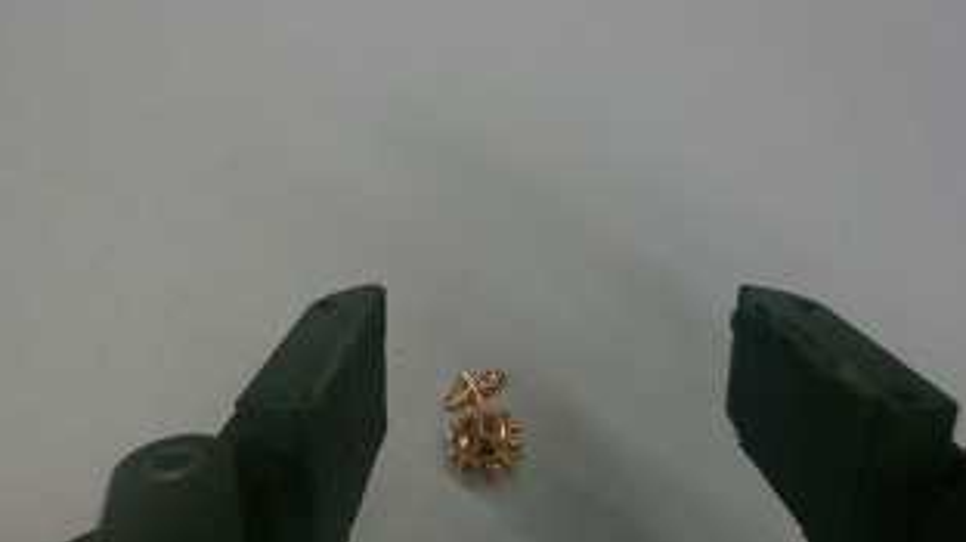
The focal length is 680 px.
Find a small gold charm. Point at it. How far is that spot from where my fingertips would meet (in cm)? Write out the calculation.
Where the fingertips would meet: pixel (550, 333), depth ≈ 11.2 cm
Small gold charm: pixel (481, 441), depth ≈ 13.2 cm
Ahead = object depth - fingertip depth = 13.2 - 11.2 = 2.0 cm
Right of the fingertips ≈ -1.2 cm
Down from the fingertips ≈ 2.2 cm
Straight-line distance = sqrt(ahead^2 + right^2 + down^2) = sqrt(2.0^2 + (-1.2)^2 + 2.2^2) = 3.2 cm
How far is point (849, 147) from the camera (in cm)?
16.2
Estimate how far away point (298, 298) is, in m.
0.146
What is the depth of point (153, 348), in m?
0.141
